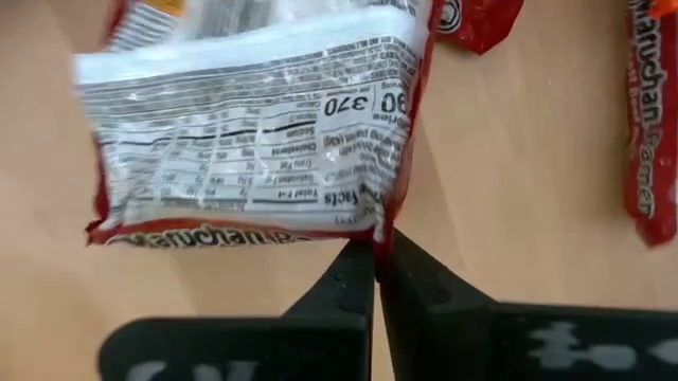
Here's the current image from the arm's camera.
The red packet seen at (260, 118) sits 134 millimetres from the camera.
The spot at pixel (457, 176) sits 177 millimetres from the camera.
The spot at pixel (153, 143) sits 144 millimetres from the camera.
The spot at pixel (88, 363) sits 182 millimetres from the camera.
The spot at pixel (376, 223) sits 102 millimetres from the camera.
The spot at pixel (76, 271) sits 174 millimetres from the camera.
